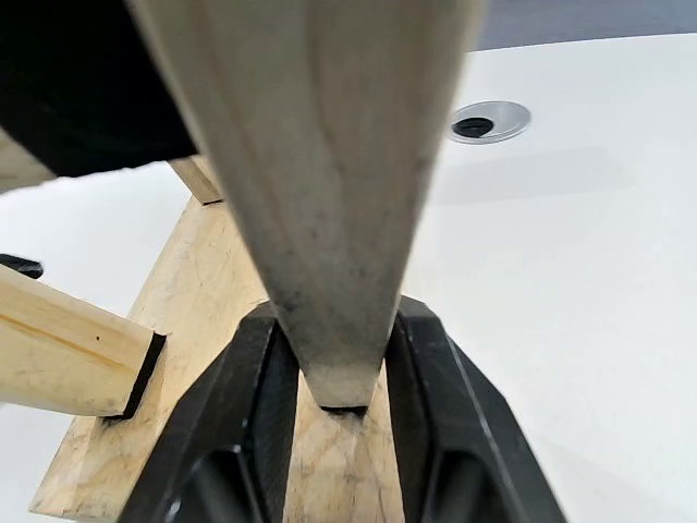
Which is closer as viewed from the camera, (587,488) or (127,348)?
(587,488)

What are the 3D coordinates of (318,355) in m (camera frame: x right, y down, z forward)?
(-0.006, 0.017, 0.075)

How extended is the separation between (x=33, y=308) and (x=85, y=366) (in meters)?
0.028

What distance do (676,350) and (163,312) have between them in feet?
0.741

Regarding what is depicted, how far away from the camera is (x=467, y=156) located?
0.228m

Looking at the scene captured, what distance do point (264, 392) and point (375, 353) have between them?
0.086ft

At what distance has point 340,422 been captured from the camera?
113mm

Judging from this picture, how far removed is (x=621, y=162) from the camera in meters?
0.188

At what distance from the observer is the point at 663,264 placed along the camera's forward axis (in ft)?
0.473

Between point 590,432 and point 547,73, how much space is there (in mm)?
284

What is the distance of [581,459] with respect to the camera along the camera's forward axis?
0.354 ft

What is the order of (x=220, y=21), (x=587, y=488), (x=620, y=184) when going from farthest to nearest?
(x=620, y=184)
(x=587, y=488)
(x=220, y=21)

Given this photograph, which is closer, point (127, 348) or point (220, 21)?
point (220, 21)

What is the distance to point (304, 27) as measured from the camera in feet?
0.093

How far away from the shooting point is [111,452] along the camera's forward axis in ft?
0.453

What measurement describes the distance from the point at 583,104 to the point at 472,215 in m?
0.134

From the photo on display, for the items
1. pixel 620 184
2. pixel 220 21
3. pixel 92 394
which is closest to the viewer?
pixel 220 21

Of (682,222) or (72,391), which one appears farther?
(682,222)

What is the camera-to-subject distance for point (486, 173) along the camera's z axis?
0.695ft

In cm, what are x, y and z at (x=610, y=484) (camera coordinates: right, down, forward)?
(8.3, 6.2, 10.2)

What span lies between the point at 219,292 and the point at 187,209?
0.093m

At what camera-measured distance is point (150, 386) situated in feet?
0.491

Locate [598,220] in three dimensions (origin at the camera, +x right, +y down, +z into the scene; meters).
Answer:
(0.128, -0.032, 0.167)
